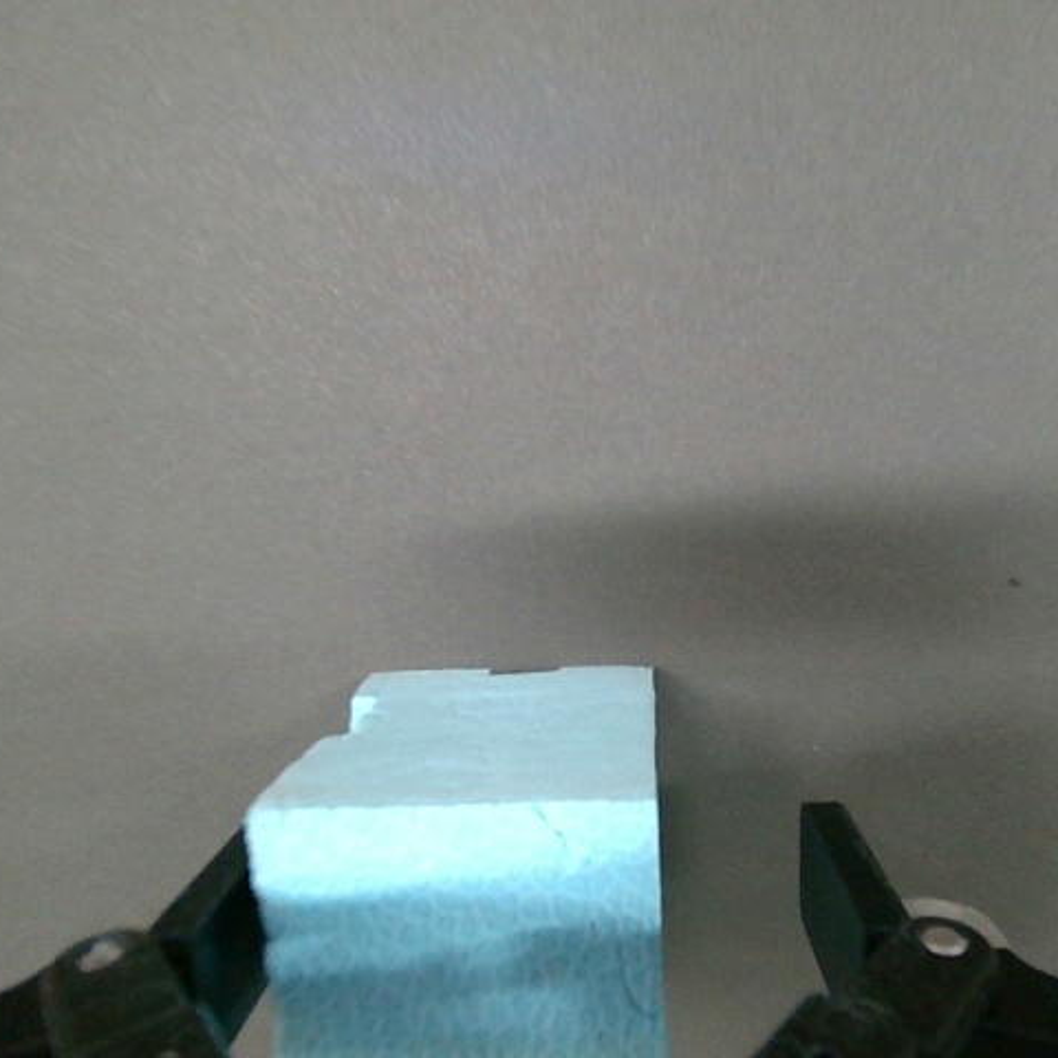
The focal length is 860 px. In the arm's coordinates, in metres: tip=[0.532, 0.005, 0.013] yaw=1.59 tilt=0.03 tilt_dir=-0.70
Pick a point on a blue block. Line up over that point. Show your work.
Blue block: pixel (474, 860)
Spot straight below the gripper: (555, 861)
Gap right in the image ≈ -0.005 m
Gap up in the image ≈ 0.026 m
Image right, in the arm's axes = (cos(yaw), sin(yaw)) = (cos(1.59), sin(1.59)) = (-0.019, 1.000)
Image up, in the arm's axes = (-sin(yaw), cos(yaw)) = (-1.000, -0.019)
Move = gap right × image right + gap up × image up = -0.005 × (-0.019, 1.000) + 0.026 × (-1.000, -0.019) = (-0.026, -0.005) m
New position = tip + move = (0.532, 0.005) + (-0.026, -0.005) = (0.506, 0.000) m
Length of the move = √((-0.026)² + (-0.005)²) = 0.026 m
Lined up before the move (within 0.02 m)? 0.026 ≥ 0.02, so no
